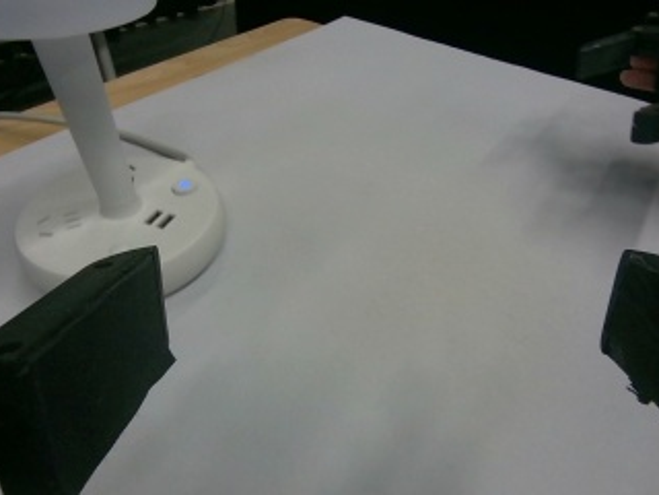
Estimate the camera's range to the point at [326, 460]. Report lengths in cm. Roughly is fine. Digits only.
20

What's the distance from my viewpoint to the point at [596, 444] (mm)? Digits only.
208

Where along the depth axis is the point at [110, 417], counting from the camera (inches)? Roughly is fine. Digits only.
3

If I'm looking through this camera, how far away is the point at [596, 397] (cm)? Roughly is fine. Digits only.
23

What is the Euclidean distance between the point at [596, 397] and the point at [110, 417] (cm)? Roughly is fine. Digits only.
24

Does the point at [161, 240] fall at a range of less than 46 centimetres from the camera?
Yes.

